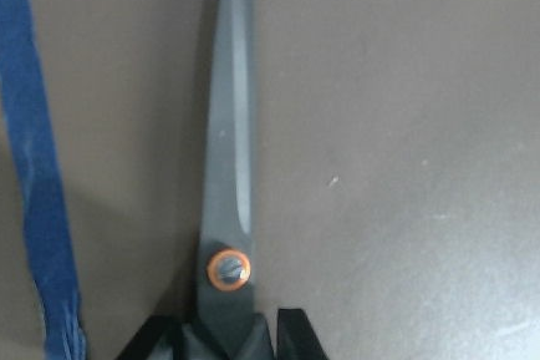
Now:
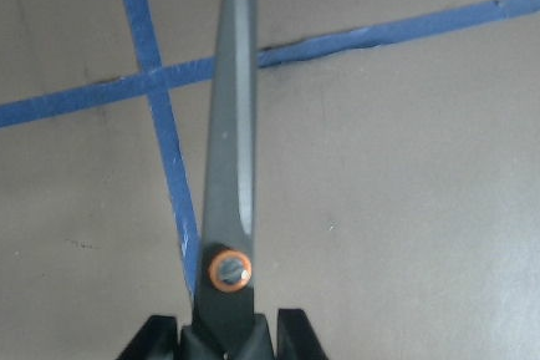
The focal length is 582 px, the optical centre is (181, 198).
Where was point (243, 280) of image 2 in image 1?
moved
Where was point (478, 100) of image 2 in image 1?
out of view
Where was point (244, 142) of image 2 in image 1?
moved
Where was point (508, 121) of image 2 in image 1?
out of view
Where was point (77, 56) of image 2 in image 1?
out of view
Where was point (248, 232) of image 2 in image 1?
moved
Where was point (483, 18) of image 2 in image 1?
out of view
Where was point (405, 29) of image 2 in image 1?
out of view
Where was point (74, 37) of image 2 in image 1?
out of view
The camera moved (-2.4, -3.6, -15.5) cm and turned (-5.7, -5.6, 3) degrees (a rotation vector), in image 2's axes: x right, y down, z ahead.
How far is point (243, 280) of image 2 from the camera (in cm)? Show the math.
In image 1: it moved, so can't triangulate
Depth by eye ≈ 14.2 cm
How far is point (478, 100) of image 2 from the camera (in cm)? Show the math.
In image 1: out of view, so can't triangulate
Depth by eye ≈ 28.9 cm
